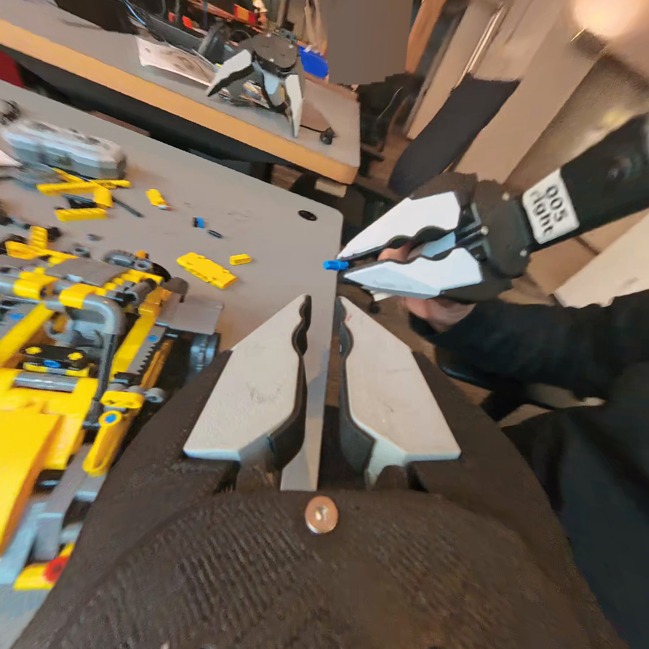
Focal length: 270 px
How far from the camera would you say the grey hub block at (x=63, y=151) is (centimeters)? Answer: around 30.9 centimeters
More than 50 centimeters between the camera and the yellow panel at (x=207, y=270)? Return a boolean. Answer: false
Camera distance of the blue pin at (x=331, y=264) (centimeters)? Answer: around 14.8 centimeters
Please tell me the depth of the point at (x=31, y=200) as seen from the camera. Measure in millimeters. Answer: around 280 millimeters
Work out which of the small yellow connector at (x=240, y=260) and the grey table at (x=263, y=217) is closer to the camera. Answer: the small yellow connector
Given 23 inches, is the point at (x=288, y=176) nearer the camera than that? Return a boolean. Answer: false
